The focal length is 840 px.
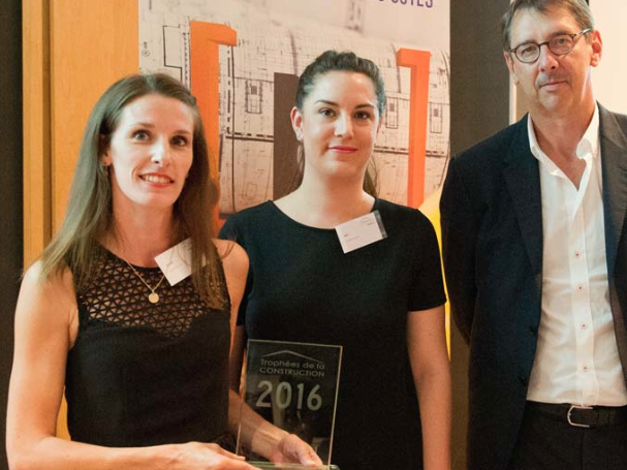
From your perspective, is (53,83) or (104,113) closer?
(104,113)

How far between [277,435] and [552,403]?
0.77 meters

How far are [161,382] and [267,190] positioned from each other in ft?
3.56

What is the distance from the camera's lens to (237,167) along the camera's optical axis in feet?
8.64

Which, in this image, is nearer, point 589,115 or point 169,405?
point 169,405

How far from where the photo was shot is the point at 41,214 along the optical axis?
2654 millimetres

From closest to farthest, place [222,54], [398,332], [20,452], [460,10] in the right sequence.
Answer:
[20,452], [398,332], [222,54], [460,10]

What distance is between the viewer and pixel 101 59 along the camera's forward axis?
270 cm

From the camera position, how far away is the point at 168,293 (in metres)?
1.73

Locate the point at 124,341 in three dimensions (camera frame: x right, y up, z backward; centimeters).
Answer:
(-37, -21, -167)

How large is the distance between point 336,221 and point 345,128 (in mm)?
230

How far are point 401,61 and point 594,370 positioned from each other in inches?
49.7

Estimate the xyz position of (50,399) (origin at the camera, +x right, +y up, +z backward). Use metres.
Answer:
(-0.51, -0.32, -1.65)

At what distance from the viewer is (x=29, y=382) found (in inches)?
64.0

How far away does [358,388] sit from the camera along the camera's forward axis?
2.05 metres

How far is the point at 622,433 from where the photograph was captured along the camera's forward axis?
2.14 m

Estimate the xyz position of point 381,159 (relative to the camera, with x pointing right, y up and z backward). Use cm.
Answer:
(23, 25, -283)

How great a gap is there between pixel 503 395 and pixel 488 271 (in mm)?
336

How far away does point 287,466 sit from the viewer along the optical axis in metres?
1.73

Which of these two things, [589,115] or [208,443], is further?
[589,115]

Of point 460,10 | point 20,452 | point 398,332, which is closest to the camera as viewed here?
point 20,452

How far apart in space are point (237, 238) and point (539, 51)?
0.92 m

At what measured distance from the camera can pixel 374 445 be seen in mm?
2064
